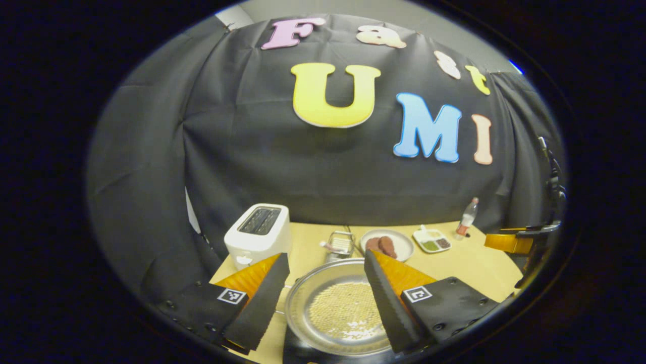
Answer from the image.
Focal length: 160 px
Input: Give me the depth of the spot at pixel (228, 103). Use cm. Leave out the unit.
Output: 52.3
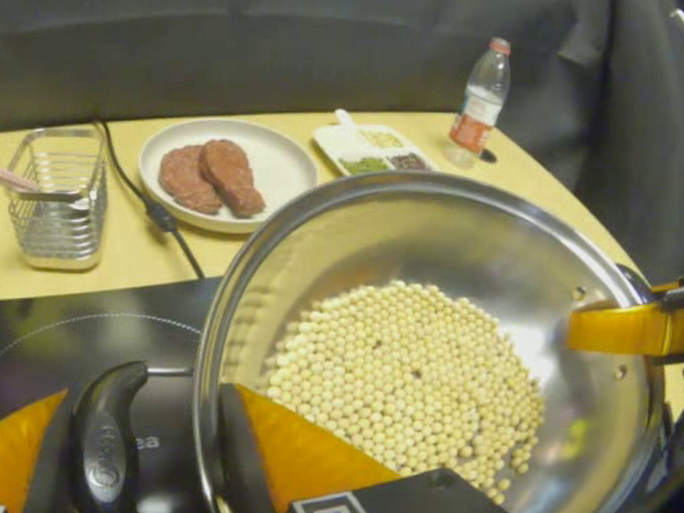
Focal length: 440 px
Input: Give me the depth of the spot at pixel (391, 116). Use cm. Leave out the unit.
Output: 77.3
